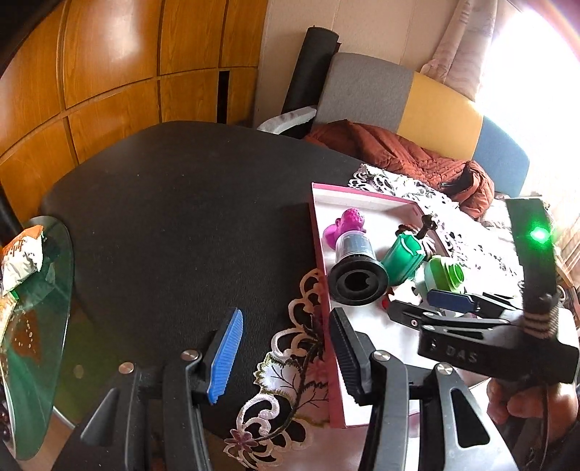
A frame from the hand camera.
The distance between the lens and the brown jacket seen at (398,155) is 636 mm.
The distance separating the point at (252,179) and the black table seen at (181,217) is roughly 140 mm.
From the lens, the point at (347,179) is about 400 mm away.
